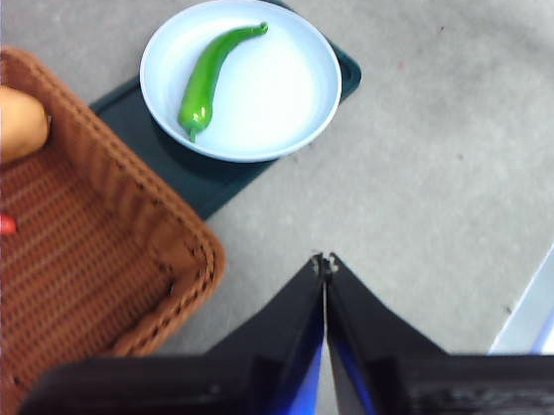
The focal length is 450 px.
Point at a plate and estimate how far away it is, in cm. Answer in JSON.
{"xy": [279, 86], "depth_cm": 49.4}
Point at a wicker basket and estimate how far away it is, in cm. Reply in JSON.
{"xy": [109, 261], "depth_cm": 37.4}
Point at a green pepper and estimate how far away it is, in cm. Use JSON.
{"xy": [195, 112], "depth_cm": 42.9}
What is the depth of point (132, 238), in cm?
38.6
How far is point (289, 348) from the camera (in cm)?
8.0
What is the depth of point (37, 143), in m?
0.389
